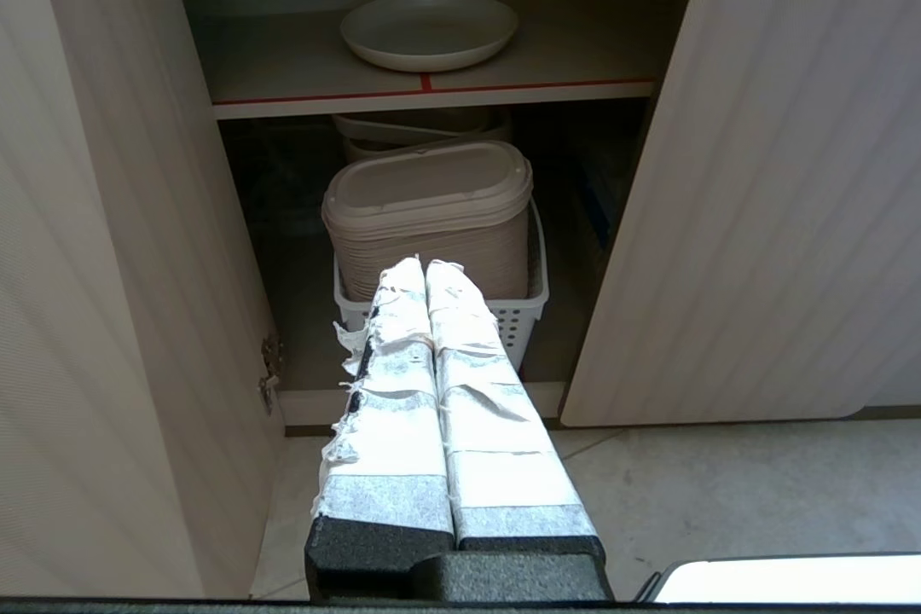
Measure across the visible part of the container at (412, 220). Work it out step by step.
Actual span ~ 22.6 cm
Opposite edges: (324, 222), (528, 219)
Span in pixels = sqrt((528 - 324)**2 + (222 - 219)**2) = 204 px
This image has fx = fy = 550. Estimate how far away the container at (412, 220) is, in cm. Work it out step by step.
Distance = focal length * actual span / span in pixels = 550 * 22.6 / 204 = 60.9 cm
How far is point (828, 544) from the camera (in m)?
0.688
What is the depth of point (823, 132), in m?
0.452
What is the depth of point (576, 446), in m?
0.802
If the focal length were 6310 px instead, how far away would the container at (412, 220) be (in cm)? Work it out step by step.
Distance = focal length * actual span / span in pixels = 6310 * 22.6 / 204 = 699.0 cm
